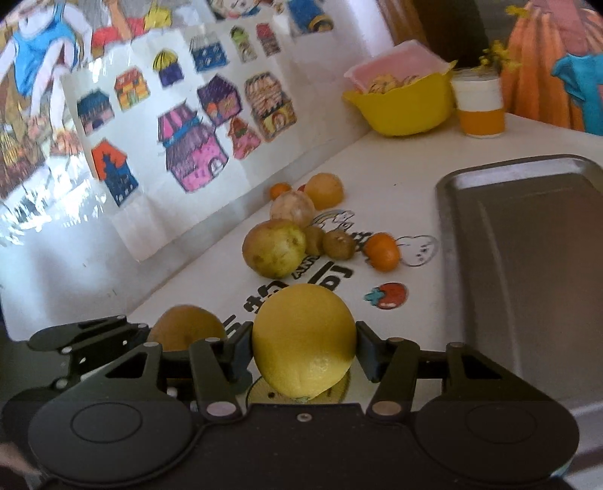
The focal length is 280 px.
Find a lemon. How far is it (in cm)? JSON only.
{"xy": [304, 330], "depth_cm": 11.3}
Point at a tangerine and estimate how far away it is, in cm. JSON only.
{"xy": [325, 187], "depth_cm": 32.2}
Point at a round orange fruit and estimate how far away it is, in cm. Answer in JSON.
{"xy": [381, 250], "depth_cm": 20.8}
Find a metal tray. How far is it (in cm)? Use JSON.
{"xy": [522, 225], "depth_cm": 18.7}
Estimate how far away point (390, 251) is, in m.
0.21
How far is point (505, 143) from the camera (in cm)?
30.8
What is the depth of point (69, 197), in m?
0.24
